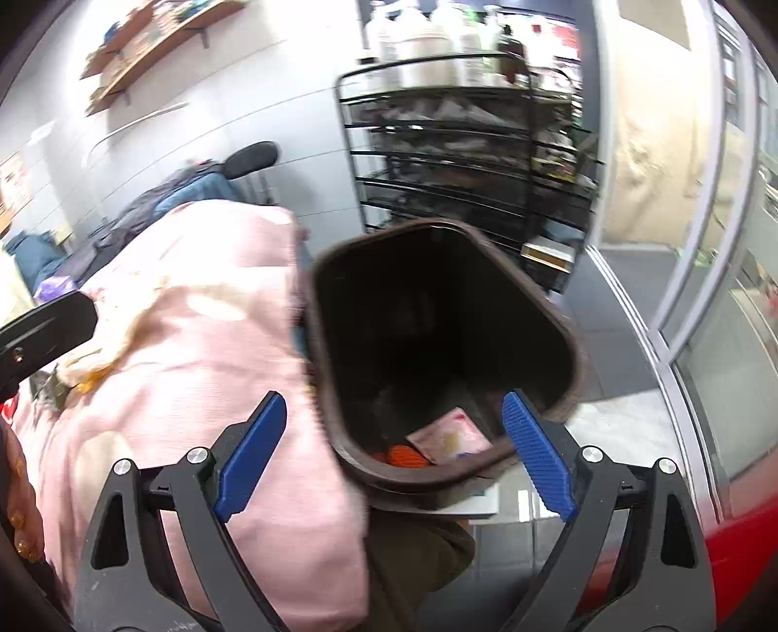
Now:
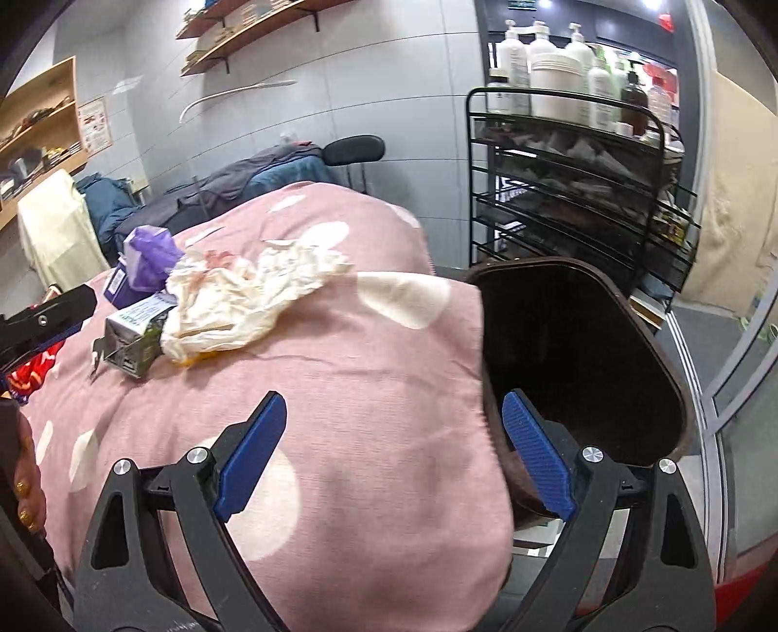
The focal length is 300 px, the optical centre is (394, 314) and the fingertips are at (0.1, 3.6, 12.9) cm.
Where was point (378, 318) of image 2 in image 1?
[199, 317]
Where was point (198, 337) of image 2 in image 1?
[78, 363]
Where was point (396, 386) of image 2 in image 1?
[206, 374]
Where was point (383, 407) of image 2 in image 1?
[192, 393]
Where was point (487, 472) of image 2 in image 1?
[313, 450]
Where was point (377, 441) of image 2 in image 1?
[184, 424]
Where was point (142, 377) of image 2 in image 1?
[61, 410]
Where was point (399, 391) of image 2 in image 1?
[208, 378]
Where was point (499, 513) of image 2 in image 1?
[329, 491]
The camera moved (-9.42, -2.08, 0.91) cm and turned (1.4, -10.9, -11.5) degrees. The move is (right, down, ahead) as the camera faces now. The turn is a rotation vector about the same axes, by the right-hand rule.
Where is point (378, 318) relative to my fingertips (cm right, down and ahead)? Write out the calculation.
In image 1: (199, 317)
Lens distortion: too large to triangulate
Depth by eye ≈ 20.4 cm
Right of the camera = (x − centre x) × depth / focal length = (378 − 394) × 20.4 / 300 = -1.1 cm
Down from the camera = (y − centre y) × depth / focal length = (318 − 314) × 20.4 / 300 = 0.3 cm
From the fingertips = (right, down, depth) − fingertips = (-1.1, 0.3, 20.4) − (0.1, 3.6, 12.9) = (-1.2, -3.3, 7.5) cm
If I closed now, would that point be between the fingertips? no
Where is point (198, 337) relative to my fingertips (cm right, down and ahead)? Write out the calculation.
In image 1: (78, 363)
Lens distortion: too large to triangulate
Depth by eye ≈ 17.2 cm
Right of the camera ≈ -13.4 cm
Down from the camera ≈ 1.6 cm
From the fingertips = (right, down, depth) − fingertips = (-13.4, 1.6, 17.2) − (0.1, 3.6, 12.9) = (-13.5, -2.0, 4.3) cm
If I closed now, would that point be between the fingertips? no
